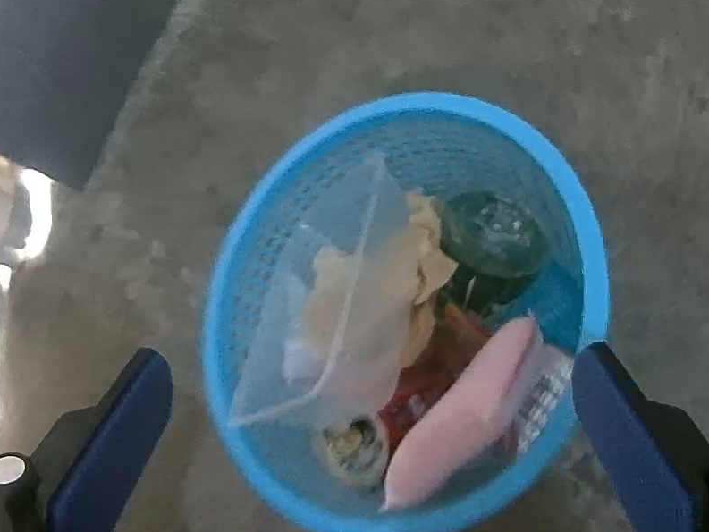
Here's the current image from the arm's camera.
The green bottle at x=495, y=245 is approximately two inches in width.
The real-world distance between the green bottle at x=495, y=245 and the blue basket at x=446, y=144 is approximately three inches.
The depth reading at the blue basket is thirteen inches.
